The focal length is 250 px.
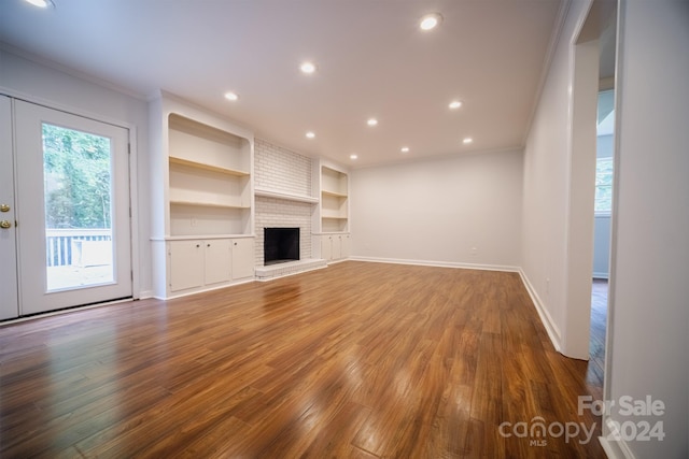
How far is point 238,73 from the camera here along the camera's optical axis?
2.89 m

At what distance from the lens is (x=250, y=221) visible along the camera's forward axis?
460cm

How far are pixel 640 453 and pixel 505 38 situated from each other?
291 cm

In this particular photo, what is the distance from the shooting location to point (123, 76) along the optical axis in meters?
2.98

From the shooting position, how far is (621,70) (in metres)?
1.01

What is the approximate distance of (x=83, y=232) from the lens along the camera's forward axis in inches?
118

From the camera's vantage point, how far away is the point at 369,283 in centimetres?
436

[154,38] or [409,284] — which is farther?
[409,284]

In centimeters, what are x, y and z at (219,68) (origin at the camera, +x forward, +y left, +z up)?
(279, 137, 177)

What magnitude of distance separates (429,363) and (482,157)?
5514mm

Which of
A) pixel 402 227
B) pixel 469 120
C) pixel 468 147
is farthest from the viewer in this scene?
pixel 402 227

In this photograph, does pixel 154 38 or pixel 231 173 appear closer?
pixel 154 38

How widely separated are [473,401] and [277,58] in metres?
3.26

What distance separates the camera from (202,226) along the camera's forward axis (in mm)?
4160

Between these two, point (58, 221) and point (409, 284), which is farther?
point (409, 284)

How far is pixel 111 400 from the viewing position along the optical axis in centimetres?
141

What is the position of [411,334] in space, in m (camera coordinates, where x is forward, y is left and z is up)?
(2.27, -0.60, -0.94)

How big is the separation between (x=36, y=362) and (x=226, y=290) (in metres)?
2.12

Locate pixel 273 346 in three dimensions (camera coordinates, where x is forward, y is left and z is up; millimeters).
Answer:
(2045, 566, -942)

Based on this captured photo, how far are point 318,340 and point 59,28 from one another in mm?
3510

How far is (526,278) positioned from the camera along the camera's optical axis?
4234 millimetres

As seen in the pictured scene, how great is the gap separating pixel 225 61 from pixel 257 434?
3211 mm

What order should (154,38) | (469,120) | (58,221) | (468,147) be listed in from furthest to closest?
1. (468,147)
2. (469,120)
3. (58,221)
4. (154,38)
